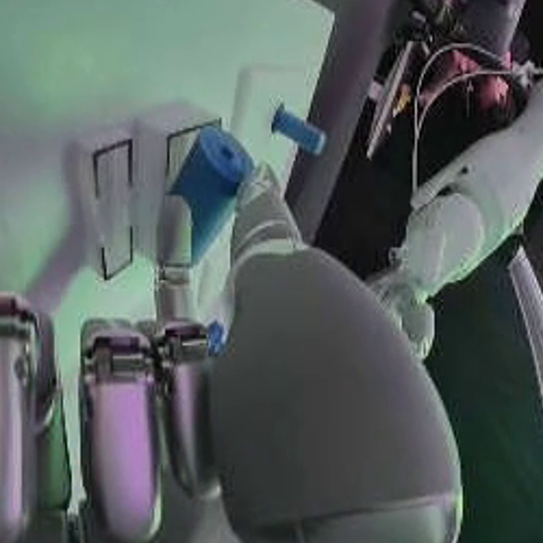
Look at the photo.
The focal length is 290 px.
### nearer the camera? the point at (74, 3) or the point at (268, 135)
Answer in a sentence.
Comparing the point at (74, 3) with the point at (268, 135), the nearer to the camera is the point at (74, 3).

### nearer the camera? the point at (468, 207) or the point at (213, 287)
Answer in a sentence.
Comparing the point at (468, 207) with the point at (213, 287), the nearer to the camera is the point at (213, 287).

### What distance separates the point at (222, 159) from the camera? Answer in a sentence.
Judging by eye, the point at (222, 159) is 13.0 centimeters from the camera.

### Compute the depth of the point at (131, 190) in camera coordinates. Answer in a sentence.
The distance between the camera and the point at (131, 190) comes out to 11.8 centimeters.

### Could you estimate how far the point at (133, 224) is from the camera? Answer in a sentence.
The image puts the point at (133, 224) at a depth of 12.8 centimeters.

